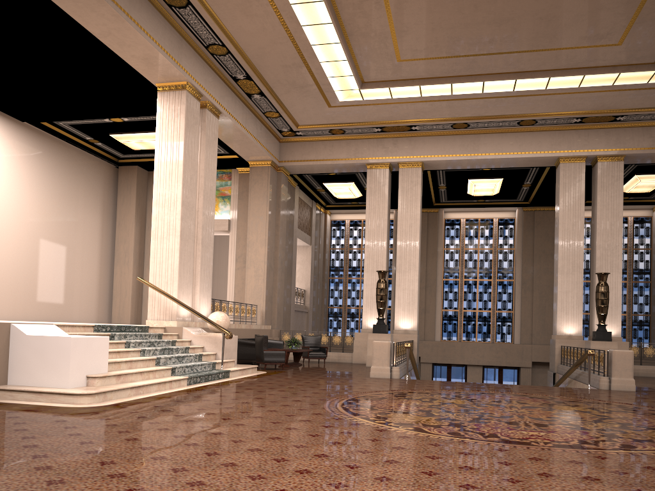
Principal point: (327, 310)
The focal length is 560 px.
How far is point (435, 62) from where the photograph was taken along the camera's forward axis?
13.4m

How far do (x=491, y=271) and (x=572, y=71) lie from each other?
1143cm

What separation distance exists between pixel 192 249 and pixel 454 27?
7.41 m

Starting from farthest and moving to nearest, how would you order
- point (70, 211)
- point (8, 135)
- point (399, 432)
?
point (70, 211)
point (8, 135)
point (399, 432)

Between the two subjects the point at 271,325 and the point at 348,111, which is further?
the point at 271,325

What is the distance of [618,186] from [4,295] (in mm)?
17273

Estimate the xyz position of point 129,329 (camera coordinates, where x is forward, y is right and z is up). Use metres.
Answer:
(10.93, -3.84, -0.38)

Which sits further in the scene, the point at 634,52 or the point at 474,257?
the point at 474,257

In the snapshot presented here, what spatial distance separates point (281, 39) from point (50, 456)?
35.3 feet

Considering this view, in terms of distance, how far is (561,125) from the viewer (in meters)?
16.5

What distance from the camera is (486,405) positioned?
819 cm

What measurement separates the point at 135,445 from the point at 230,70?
449 inches

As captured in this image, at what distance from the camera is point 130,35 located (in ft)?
34.3

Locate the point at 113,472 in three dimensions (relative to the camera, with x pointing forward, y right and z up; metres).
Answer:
(3.83, -1.45, -1.10)

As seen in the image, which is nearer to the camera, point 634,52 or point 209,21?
point 209,21

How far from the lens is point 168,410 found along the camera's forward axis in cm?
663

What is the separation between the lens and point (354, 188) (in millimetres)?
21312

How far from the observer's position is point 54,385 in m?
7.25

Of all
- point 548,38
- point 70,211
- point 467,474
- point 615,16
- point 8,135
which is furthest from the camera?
point 70,211

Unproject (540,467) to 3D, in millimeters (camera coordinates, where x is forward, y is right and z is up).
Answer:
(4379, 1658, -1225)

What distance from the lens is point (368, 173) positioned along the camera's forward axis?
18.0 metres

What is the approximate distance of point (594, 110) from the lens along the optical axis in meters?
15.5

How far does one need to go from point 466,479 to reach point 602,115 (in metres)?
15.0
